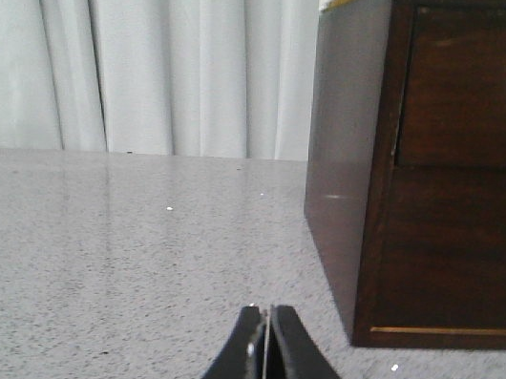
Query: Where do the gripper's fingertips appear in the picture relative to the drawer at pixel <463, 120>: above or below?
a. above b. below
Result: b.
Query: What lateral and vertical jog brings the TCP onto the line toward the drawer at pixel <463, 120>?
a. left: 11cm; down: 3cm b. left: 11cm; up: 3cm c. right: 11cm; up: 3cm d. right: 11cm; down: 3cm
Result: c.
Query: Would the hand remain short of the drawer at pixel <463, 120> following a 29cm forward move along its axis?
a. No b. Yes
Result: a.
